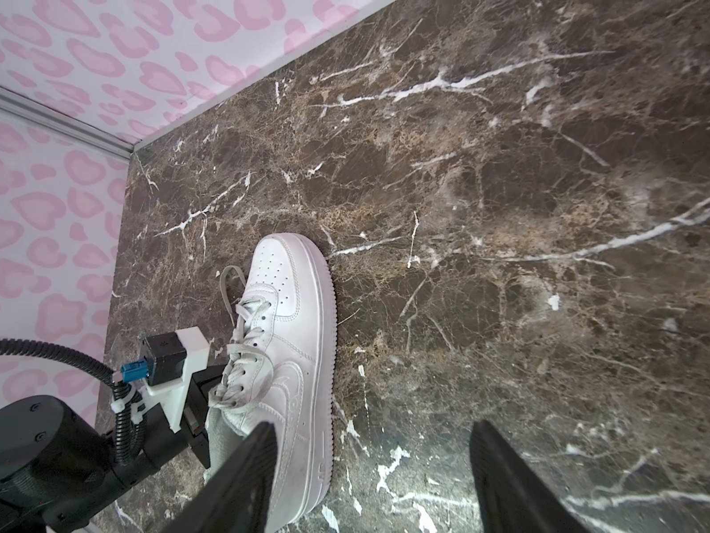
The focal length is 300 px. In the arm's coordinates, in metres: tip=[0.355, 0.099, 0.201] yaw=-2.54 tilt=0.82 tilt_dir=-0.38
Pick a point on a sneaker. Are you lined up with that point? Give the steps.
Sneaker: at (274, 387)
Where the gripper would land, going straight down: (482, 367)
Offset right in the image ≈ -0.172 m
Offset up in the image ≈ -0.018 m
Image right, in the arm's axes = (cos(yaw), sin(yaw)) = (cos(-2.54), sin(-2.54)) = (-0.824, -0.566)
Image up, in the arm's axes = (-sin(yaw), cos(yaw)) = (0.566, -0.824)
Move = offset right * image right + offset up * image up = -0.172 * (-0.824, -0.566) + (-0.018) * (0.566, -0.824) = (0.132, 0.112) m
New position = tip + move = (0.355, 0.099) + (0.132, 0.112) = (0.487, 0.211) m
Distance to move = sqrt(0.132^2 + 0.112^2) = 0.173 m
Lined up (within 0.02 m)? 0.173 >= 0.02, so no
